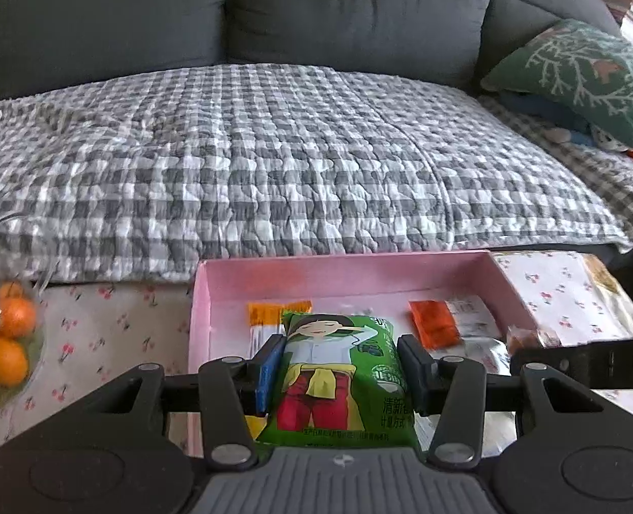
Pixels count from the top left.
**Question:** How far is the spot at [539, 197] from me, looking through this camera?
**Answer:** 39.2 cm.

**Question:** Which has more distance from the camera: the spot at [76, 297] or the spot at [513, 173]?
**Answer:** The spot at [513, 173].

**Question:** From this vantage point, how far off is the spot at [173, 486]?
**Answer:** 5.0 cm.

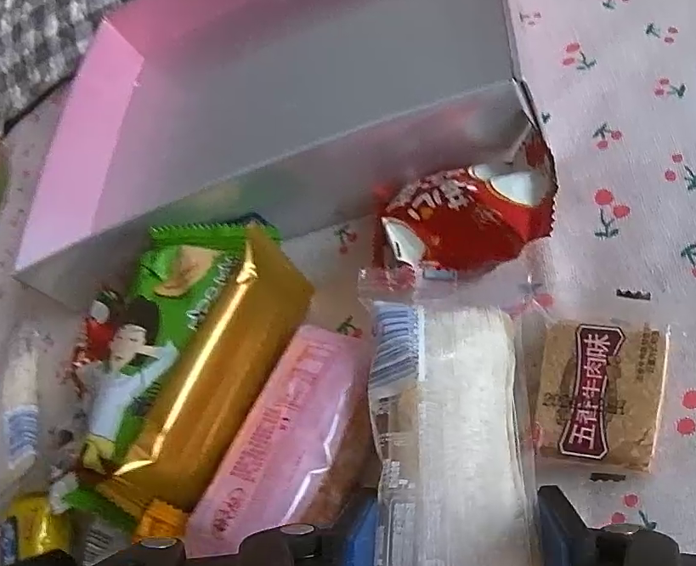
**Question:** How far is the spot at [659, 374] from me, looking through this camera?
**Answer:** 14.7 cm.

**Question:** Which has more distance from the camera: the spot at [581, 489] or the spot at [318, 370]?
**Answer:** The spot at [318, 370].

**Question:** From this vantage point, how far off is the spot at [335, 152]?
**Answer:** 21.2 cm.

